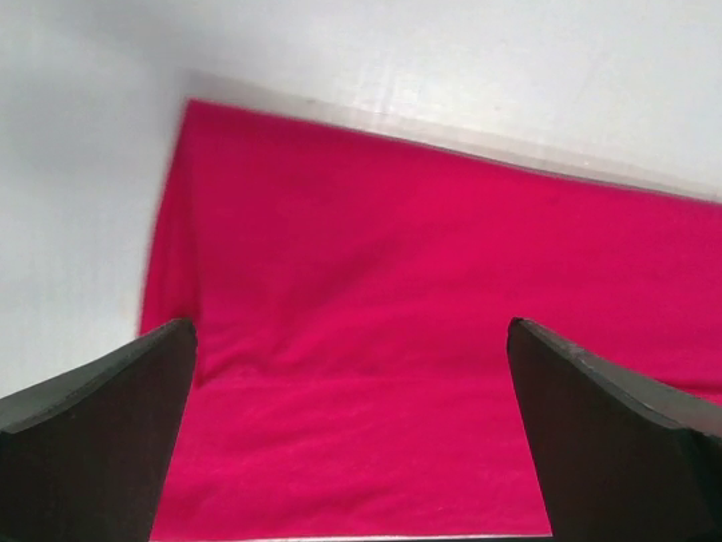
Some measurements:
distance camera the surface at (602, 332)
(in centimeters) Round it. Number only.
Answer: 28
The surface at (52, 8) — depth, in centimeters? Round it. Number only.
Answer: 18
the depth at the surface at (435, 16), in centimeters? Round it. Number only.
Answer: 21
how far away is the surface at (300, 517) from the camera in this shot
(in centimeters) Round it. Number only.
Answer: 28
